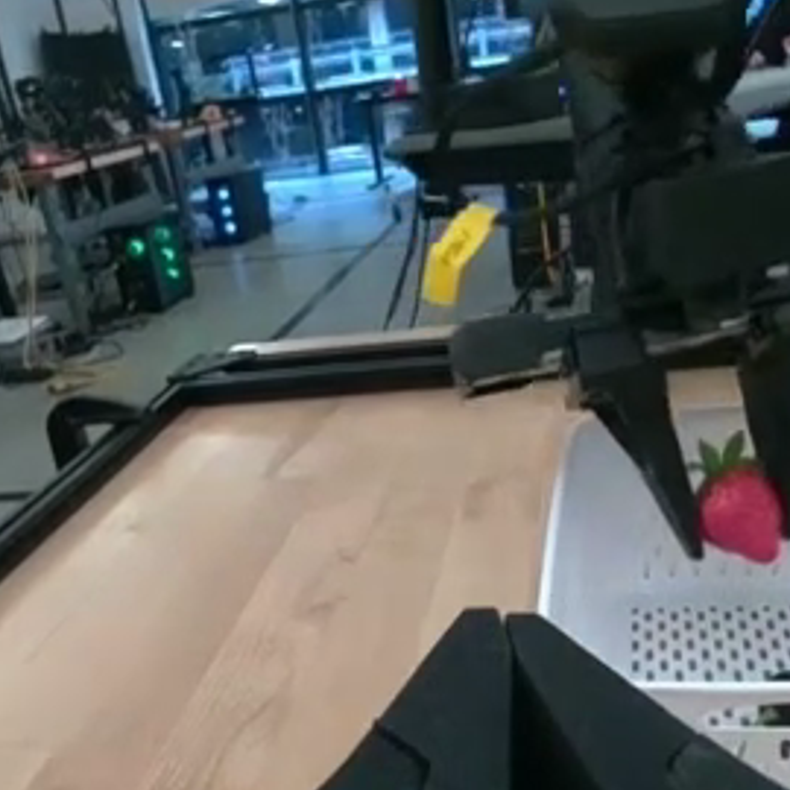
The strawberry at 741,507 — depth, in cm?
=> 33.1
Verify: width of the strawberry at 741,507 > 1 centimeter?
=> yes
